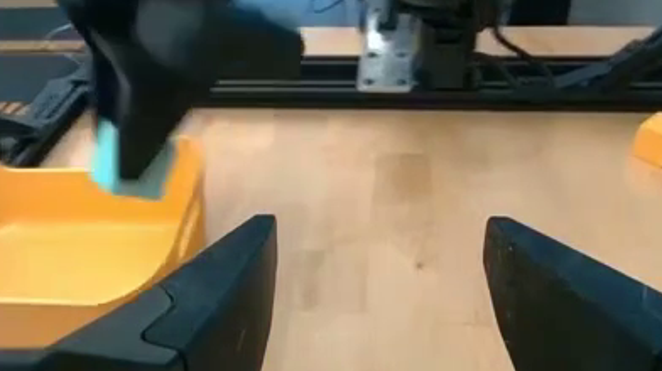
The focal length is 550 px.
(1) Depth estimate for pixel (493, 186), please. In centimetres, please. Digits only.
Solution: 43.2
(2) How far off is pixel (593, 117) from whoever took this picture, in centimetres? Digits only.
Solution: 49.2
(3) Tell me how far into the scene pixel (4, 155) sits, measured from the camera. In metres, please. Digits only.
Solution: 0.471
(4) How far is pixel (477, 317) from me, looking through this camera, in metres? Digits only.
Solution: 0.343
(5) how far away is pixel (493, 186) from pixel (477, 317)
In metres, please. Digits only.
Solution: 0.126
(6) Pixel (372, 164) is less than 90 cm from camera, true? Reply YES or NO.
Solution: YES.
